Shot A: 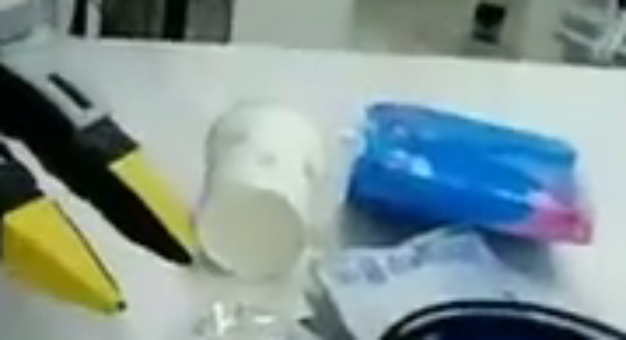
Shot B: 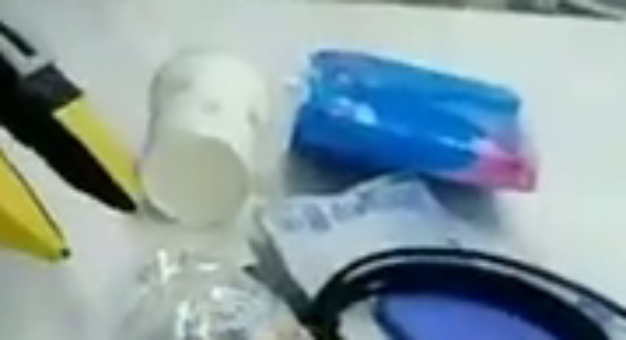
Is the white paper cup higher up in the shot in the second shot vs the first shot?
yes

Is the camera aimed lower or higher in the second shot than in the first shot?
lower

